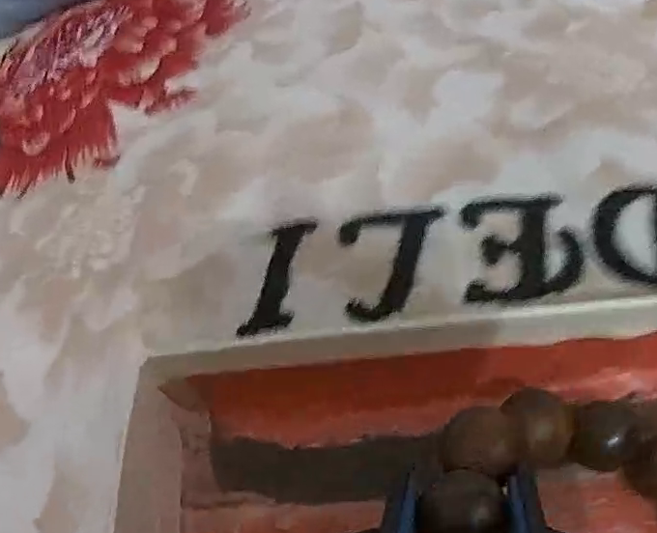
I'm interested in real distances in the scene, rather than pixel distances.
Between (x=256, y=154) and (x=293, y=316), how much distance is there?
0.310ft

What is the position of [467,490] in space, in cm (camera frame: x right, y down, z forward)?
(2.6, 4.4, 10.9)

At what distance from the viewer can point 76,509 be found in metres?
0.166

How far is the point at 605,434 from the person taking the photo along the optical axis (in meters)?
0.130

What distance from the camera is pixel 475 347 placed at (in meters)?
0.147

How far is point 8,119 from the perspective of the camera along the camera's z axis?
34.4cm

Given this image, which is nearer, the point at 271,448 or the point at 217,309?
the point at 271,448

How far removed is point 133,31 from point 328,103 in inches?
7.90

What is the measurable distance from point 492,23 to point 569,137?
0.113 meters

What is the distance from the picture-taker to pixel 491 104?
0.835 feet

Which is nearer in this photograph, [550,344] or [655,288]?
[550,344]

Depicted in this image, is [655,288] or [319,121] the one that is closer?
[655,288]

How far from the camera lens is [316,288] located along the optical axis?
0.667ft

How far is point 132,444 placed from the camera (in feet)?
0.458

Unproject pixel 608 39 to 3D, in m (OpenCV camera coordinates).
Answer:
(0.144, -0.129, 0.284)

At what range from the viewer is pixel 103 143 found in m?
0.301

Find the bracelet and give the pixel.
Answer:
(654,462)

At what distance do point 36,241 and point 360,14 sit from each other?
0.717 feet

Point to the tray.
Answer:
(152, 501)
